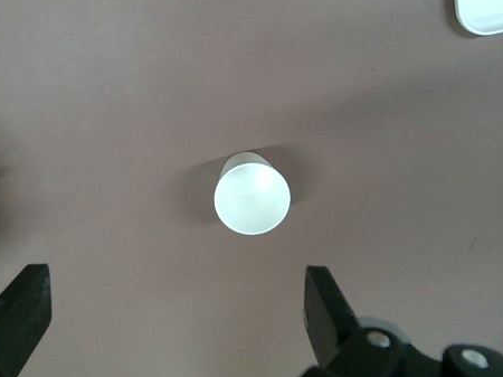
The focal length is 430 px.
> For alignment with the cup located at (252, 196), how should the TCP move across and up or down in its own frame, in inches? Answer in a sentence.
Shift 2.3 inches right and 1.3 inches down.
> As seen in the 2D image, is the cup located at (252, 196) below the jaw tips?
No.
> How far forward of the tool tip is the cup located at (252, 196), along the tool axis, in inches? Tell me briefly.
Still 10.7 inches.
